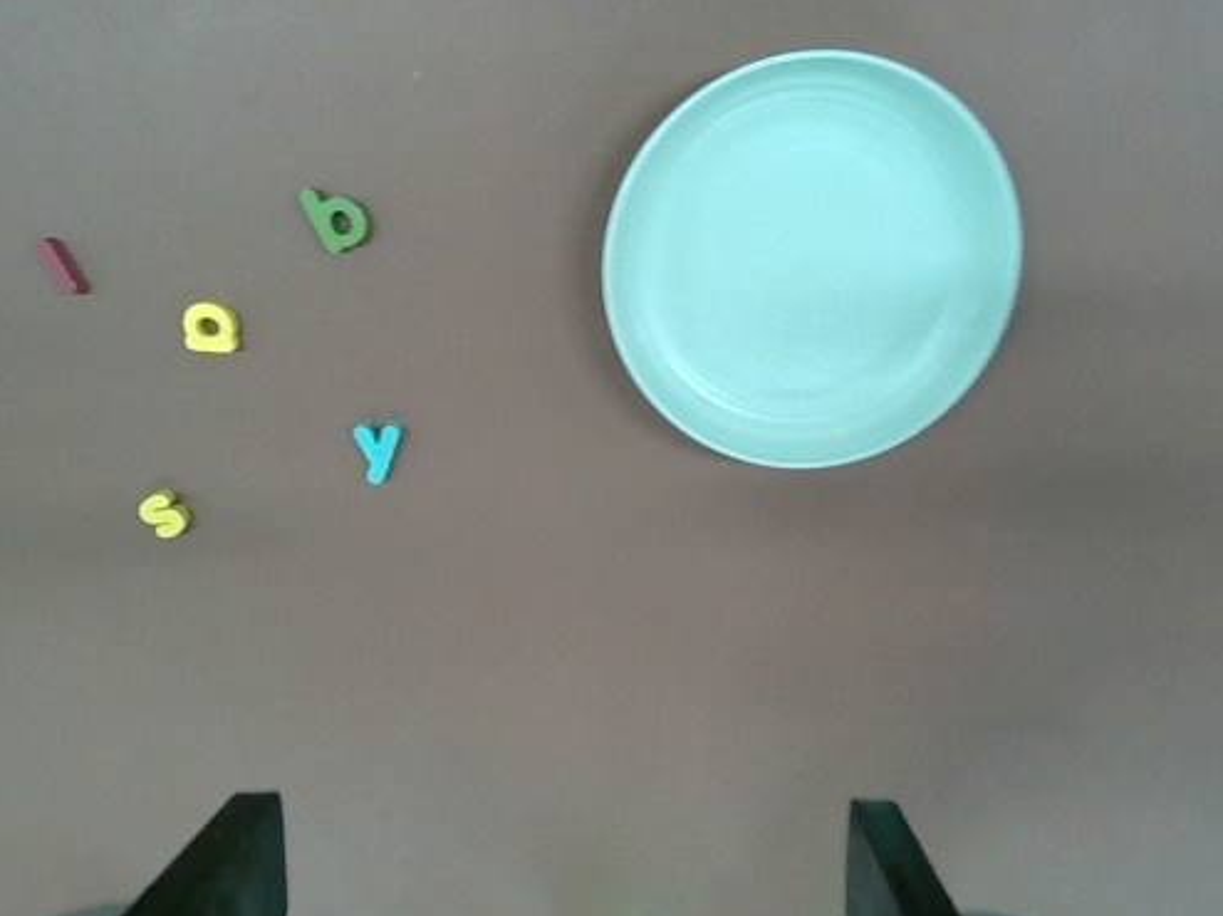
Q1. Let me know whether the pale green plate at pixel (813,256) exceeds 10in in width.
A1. No

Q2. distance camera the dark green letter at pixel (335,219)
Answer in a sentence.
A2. The distance between the lens and the dark green letter at pixel (335,219) is 18.4in.

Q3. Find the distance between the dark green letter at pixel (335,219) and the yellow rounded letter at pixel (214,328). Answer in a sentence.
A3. The segment joining the dark green letter at pixel (335,219) and the yellow rounded letter at pixel (214,328) has a length of 3.4in.

